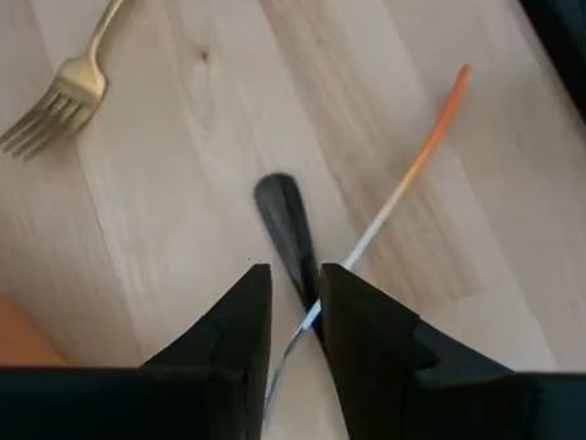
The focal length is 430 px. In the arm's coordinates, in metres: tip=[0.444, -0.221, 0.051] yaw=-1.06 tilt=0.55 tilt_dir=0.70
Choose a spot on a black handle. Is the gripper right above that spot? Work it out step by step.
Black handle: at (282, 221)
Where the gripper would land: (297, 283)
Error right in the picture ≈ -0.006 m
Error up in the picture ≈ 0.023 m
Picture right, in the arm's axes = (cos(yaw), sin(yaw)) = (cos(-1.06), sin(-1.06)) = (0.489, -0.872)
Picture up, in the arm's axes = (-sin(yaw), cos(yaw)) = (0.872, 0.489)
Move = error right × picture right + error up × picture up = -0.006 × (0.489, -0.872) + 0.023 × (0.872, 0.489) = (0.017, 0.016) m
Goal = tip + move = (0.444, -0.221) + (0.017, 0.016) = (0.461, -0.205) m
Distance to move = √(0.017² + 0.016²) = 0.023 m
Lined up (within 0.02 m)? 0.023 ≥ 0.02, so no
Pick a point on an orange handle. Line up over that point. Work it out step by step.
Orange handle: at (408, 174)
Where the gripper would land: (297, 283)
Error right in the picture ≈ 0.042 m
Error up in the picture ≈ 0.041 m
Picture right, in the arm's axes = (cos(yaw), sin(yaw)) = (cos(-1.06), sin(-1.06)) = (0.489, -0.872)
Picture up, in the arm's axes = (-sin(yaw), cos(yaw)) = (0.872, 0.489)
Move = error right × picture right + error up × picture up = 0.042 × (0.489, -0.872) + 0.041 × (0.872, 0.489) = (0.056, -0.017) m
Goal = tip + move = (0.444, -0.221) + (0.056, -0.017) = (0.500, -0.238) m
Distance to move = √(0.056² + (-0.017)²) = 0.059 m
Already lined up (within 0.02 m)? 0.059 ≥ 0.02, so no
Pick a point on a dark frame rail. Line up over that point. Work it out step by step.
Dark frame rail: at (576, 61)
Where the gripper would land: (297, 283)
Error right in the picture ≈ 0.105 m
Error up in the picture ≈ 0.080 m
Picture right, in the arm's axes = (cos(yaw), sin(yaw)) = (cos(-1.06), sin(-1.06)) = (0.489, -0.872)
Picture up, in the arm's axes = (-sin(yaw), cos(yaw)) = (0.872, 0.489)
Move = error right × picture right + error up × picture up = 0.105 × (0.489, -0.872) + 0.080 × (0.872, 0.489) = (0.121, -0.052) m
Goal = tip + move = (0.444, -0.221) + (0.121, -0.052) = (0.565, -0.273) m
Distance to move = √(0.121² + (-0.052)²) = 0.132 m
Already lined up (within 0.02 m)? 0.132 ≥ 0.02, so no
